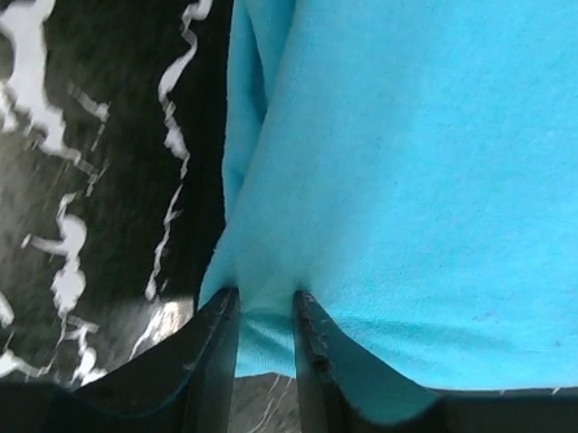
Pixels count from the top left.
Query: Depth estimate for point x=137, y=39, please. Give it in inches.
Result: About 4.8 in.
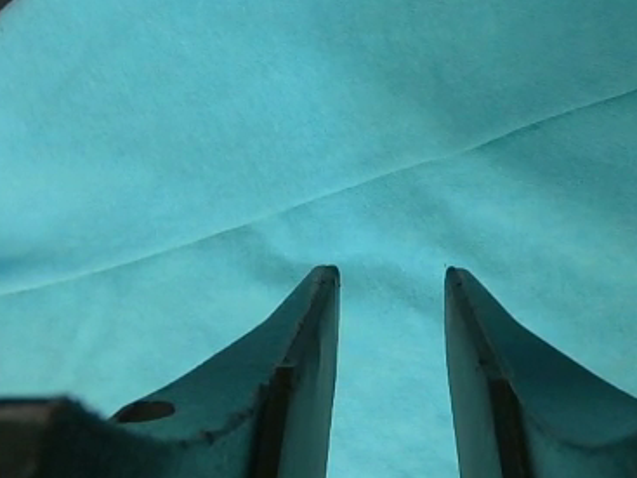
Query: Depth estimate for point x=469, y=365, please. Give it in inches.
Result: About 4.0 in.
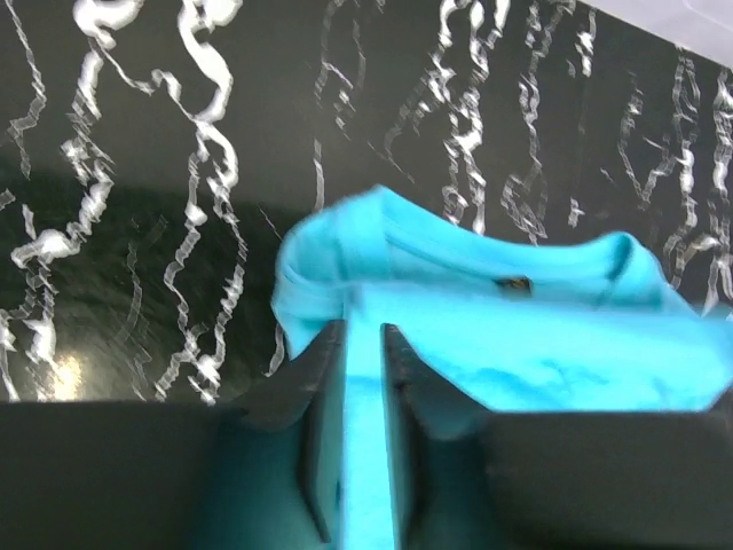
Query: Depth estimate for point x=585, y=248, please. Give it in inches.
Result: About 10.4 in.
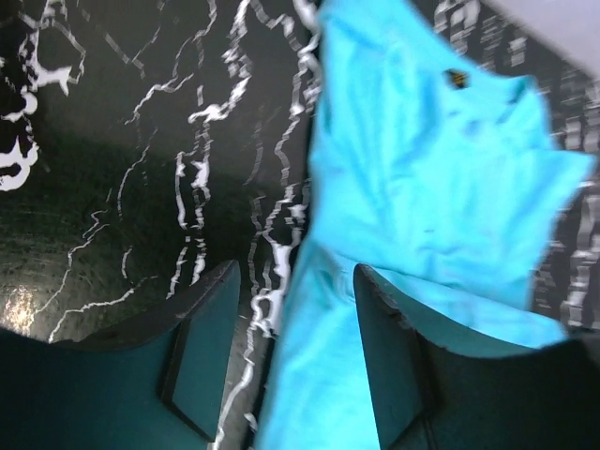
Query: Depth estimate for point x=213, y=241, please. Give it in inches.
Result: About 8.5 in.
